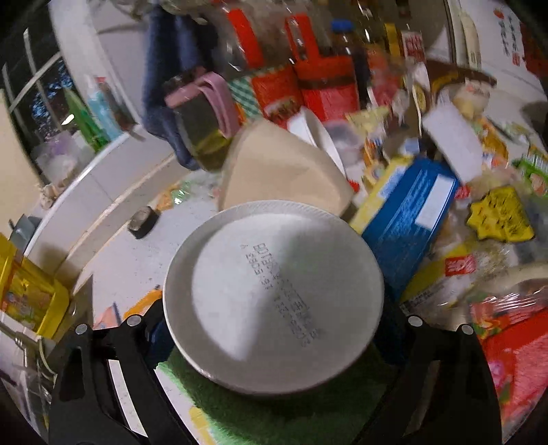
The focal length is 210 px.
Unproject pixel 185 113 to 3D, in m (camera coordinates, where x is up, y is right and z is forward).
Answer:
(0.143, -0.118, 0.232)

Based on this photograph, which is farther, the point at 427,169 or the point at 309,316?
the point at 427,169

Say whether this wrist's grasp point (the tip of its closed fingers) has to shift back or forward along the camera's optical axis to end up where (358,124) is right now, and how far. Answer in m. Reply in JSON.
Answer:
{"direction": "forward", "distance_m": 0.088}

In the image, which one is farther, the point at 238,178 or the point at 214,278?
the point at 238,178

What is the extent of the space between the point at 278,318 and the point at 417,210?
123 mm

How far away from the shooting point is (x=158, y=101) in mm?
222

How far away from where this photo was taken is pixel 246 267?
0.278 feet

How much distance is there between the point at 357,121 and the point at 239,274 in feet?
0.754

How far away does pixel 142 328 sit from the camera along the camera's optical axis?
0.067 meters

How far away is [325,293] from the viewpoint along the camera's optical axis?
2.95 inches

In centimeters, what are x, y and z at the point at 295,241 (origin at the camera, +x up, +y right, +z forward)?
(-0.8, 0.9, 9.1)

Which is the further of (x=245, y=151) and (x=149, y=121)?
(x=149, y=121)

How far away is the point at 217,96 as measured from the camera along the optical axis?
0.209 m

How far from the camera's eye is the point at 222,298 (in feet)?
0.249

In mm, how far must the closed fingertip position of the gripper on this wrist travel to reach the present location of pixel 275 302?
56

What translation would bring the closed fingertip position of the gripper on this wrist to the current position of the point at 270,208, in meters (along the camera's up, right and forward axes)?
(0.042, -0.002, -0.030)

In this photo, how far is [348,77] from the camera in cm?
20.8

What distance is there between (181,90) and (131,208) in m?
0.213

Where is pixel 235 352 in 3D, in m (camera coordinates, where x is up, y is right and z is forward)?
(-0.044, -0.014, 0.061)

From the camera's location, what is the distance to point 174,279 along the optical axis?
0.080 m

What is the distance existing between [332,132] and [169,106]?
0.218 meters

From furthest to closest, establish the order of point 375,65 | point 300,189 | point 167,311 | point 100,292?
point 375,65 > point 100,292 > point 300,189 > point 167,311

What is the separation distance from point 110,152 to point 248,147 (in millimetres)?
279

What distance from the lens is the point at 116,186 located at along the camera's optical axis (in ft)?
0.911

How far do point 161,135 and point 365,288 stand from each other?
0.343m

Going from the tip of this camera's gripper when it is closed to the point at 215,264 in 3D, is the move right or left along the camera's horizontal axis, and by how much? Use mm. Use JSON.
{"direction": "left", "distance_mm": 25}

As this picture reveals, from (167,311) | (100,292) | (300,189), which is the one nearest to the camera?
(167,311)
